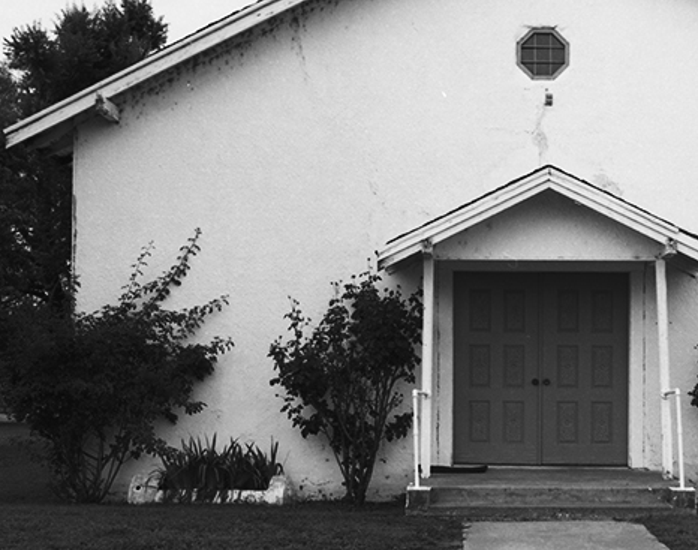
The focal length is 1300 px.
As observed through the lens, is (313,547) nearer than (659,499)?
Yes

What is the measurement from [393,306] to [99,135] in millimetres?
4162

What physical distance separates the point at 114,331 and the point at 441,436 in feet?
13.0

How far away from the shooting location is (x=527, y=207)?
14832 mm

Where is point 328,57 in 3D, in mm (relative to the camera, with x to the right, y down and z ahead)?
(-222, -2616, 16051)

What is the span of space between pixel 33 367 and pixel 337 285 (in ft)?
11.6

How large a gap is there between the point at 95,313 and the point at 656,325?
6667 mm

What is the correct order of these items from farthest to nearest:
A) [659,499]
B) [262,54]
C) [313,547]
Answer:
[262,54] → [659,499] → [313,547]

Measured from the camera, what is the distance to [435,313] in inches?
610

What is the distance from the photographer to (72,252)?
16162 mm

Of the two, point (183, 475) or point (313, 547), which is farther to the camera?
point (183, 475)

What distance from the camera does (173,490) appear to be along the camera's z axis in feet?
50.1

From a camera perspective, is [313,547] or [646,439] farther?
[646,439]

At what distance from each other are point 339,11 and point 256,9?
1048 mm

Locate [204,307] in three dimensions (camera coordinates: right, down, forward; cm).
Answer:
(-170, 40, 1579)

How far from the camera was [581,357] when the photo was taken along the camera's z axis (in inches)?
619

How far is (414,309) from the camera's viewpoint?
49.7 ft

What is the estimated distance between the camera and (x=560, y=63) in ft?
51.9

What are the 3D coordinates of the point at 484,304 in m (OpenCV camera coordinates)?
(1.66, 0.36, 15.87)

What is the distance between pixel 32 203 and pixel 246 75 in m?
20.9

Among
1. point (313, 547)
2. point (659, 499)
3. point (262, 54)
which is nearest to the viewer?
point (313, 547)

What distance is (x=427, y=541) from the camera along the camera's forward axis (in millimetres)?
11698

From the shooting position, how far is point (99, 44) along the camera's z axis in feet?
127
